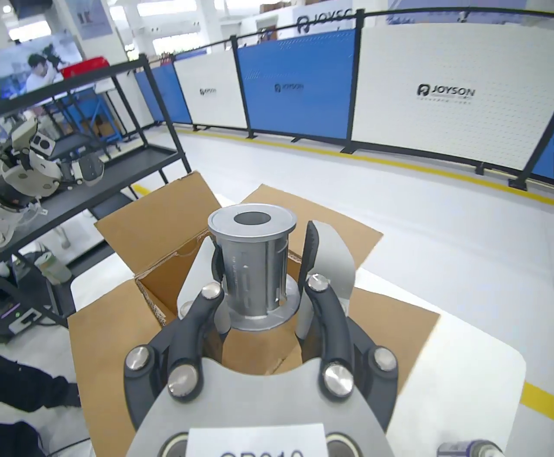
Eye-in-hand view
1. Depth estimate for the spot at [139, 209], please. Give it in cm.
39.4
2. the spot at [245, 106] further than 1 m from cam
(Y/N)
Y
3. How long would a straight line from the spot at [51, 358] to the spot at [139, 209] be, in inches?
51.3
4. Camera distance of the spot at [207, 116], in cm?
326.0
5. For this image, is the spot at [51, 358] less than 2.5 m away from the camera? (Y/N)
Y
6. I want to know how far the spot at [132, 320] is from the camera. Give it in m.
0.313
